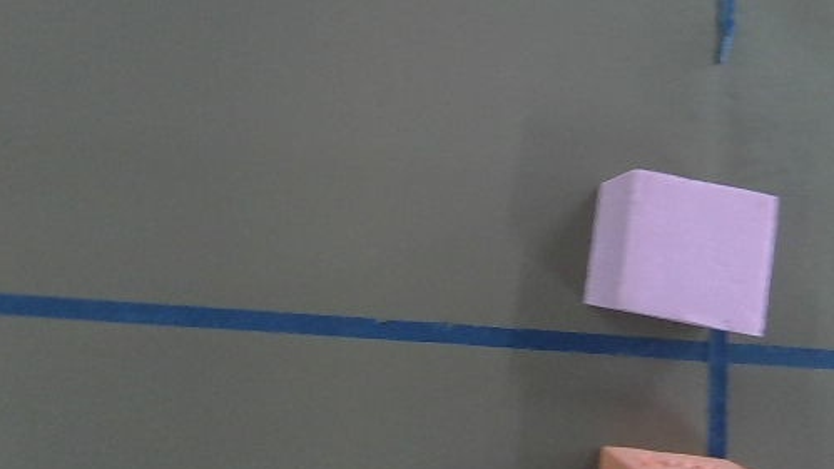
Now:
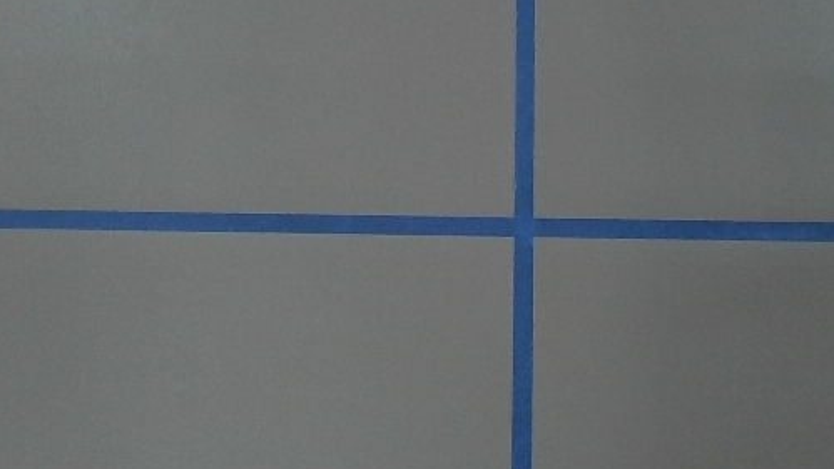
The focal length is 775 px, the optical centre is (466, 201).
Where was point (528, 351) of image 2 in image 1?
out of view
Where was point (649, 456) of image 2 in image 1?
out of view
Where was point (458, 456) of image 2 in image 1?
out of view
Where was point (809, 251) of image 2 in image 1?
[173, 336]
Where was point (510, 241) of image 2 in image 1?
out of view
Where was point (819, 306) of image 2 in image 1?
[175, 396]
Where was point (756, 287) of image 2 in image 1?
[109, 373]
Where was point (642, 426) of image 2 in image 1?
out of view
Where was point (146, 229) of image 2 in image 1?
out of view
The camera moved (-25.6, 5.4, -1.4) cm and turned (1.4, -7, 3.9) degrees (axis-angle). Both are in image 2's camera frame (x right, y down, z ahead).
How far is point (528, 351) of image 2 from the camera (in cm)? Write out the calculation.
Match in image 1: out of view, so can't triangulate
Depth by eye ≈ 38.4 cm
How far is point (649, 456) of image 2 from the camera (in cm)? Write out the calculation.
Match in image 1: out of view, so can't triangulate
Depth by eye ≈ 37.7 cm
